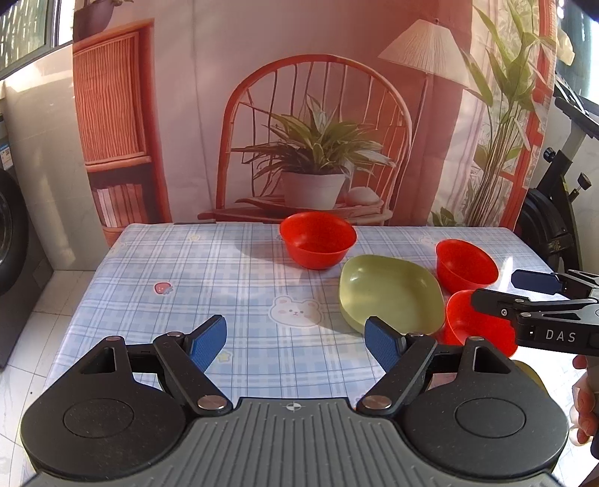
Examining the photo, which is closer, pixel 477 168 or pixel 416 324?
pixel 416 324

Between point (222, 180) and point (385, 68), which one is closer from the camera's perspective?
point (385, 68)

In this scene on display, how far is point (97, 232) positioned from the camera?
3.229 feet

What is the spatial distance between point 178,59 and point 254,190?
1.069 feet

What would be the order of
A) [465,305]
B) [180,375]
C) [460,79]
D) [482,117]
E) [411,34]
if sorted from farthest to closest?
[482,117] > [460,79] > [411,34] > [465,305] > [180,375]

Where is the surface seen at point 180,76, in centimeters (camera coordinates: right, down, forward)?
(-21.2, -33.0, 41.7)

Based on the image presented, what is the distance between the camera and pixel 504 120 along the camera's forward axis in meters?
0.517

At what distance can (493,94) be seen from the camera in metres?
0.477

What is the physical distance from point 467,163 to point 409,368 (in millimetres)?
721

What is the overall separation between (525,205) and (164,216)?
115.1cm

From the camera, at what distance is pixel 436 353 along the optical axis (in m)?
0.084

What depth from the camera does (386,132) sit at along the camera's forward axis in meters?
0.536

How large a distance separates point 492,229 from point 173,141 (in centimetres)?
77.5

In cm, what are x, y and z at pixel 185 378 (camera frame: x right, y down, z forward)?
(-3.0, 3.5, 6.8)

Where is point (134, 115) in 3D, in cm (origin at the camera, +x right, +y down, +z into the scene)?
(-31.6, -27.2, 44.2)

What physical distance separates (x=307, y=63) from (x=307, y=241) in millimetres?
333

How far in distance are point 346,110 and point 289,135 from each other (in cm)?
12.6

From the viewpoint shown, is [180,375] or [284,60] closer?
[180,375]

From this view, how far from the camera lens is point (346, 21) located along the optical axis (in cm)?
38.2

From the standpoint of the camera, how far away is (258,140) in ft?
1.708

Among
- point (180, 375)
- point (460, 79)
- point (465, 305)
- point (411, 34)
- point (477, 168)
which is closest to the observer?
point (180, 375)

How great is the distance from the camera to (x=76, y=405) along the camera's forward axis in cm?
4.6

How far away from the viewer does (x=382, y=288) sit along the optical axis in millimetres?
390
